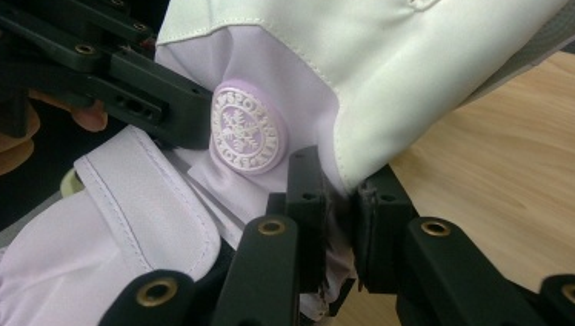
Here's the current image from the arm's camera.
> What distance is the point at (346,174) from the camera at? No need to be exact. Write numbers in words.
nine centimetres
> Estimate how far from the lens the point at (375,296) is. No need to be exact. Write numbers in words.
twenty-six centimetres
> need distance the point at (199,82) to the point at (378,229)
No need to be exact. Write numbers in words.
seven centimetres
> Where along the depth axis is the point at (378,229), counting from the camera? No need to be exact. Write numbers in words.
eight centimetres
